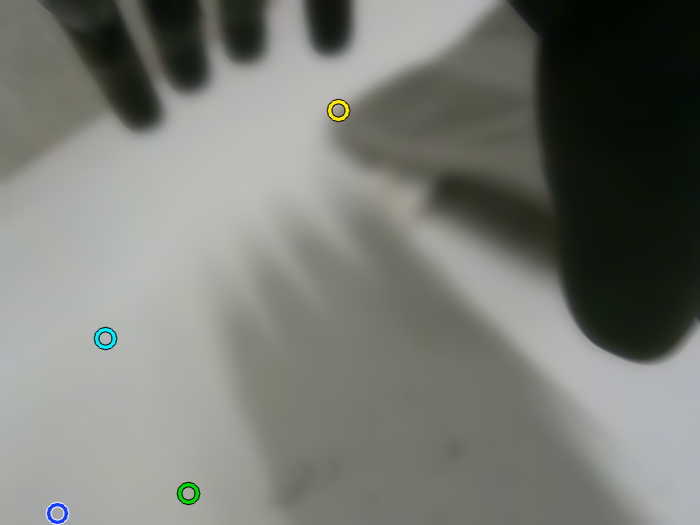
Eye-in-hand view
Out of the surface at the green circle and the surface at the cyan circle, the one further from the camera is the surface at the cyan circle.
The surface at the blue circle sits 21 centimetres from the camera.
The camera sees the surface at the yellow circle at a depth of 35 centimetres.
